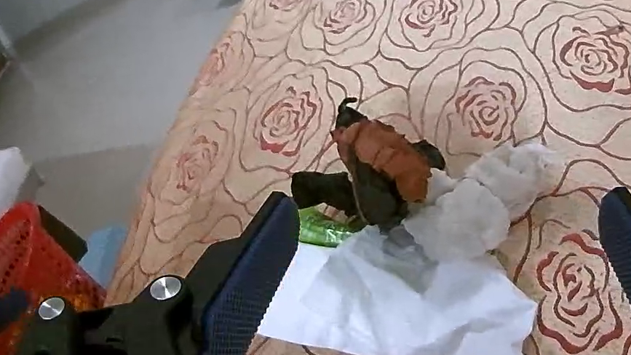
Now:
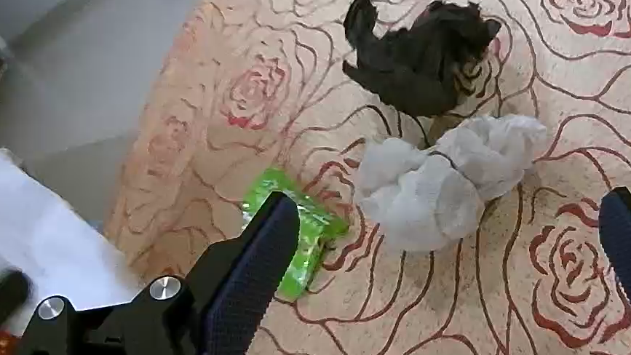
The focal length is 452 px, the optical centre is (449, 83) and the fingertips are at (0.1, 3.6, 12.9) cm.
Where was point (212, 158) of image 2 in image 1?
[244, 178]
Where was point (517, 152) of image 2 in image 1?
[533, 174]
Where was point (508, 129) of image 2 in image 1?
[527, 152]
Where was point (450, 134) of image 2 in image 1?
[476, 163]
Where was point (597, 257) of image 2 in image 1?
[594, 279]
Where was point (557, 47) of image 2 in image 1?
[565, 100]
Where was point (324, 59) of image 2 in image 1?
[354, 96]
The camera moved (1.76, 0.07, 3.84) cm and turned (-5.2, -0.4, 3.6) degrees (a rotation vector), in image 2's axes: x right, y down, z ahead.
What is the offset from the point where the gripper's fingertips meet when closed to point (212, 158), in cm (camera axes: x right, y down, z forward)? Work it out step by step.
Match in image 1: (244, 178)
Lens distortion: too large to triangulate
Estimated depth ~ 29.8 cm
Right of the camera ~ -17.6 cm
Down from the camera ~ 5.5 cm
From the fingertips = (right, down, depth) - fingertips = (-17.6, 5.5, 29.8) - (0.1, 3.6, 12.9) = (-17.7, 1.9, 16.9) cm
Between the fingers? no
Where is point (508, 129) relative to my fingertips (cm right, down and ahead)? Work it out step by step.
Match in image 1: (527, 152)
Lens distortion: small
Without the rotation = (527, 152) rotated by (5.2, 0.4, -3.6) degrees = (532, 105)
Disparity in x = 532 - 508 = 24 px
Pixels from centre = 532 - 449 = 83 px
Depth = (focal length * move right - pixels from centre * move ahead) / disparity = (452 * 1.76 - 83 * 3.84) / 24 = (795.52 - 318.72) / 24 = 476.8 / 24 = 19.9 cm
Right of the camera = (x - centre x) * depth / focal length = (508 - 449) * 19.9 / 452 = 2.6 cm
Down from the camera = (y - centre y) * depth / focal length = (129 - 83) * 19.9 / 452 = 2.0 cm
From the fingertips = (right, down, depth) - fingertips = (2.6, 2.0, 19.9) - (0.1, 3.6, 12.9) = (2.5, -1.6, 7.0) cm
Between the fingers? no
